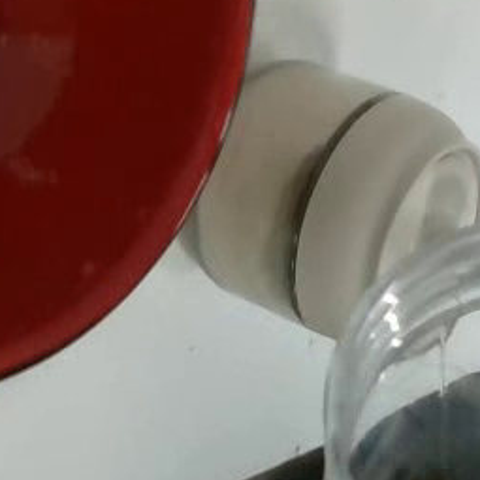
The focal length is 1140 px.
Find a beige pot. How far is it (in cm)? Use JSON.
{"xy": [337, 194], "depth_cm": 33.8}
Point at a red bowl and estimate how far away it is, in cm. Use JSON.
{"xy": [16, 202], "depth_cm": 27.8}
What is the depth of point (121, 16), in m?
0.280
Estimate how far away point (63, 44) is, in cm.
28.3
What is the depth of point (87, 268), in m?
0.275
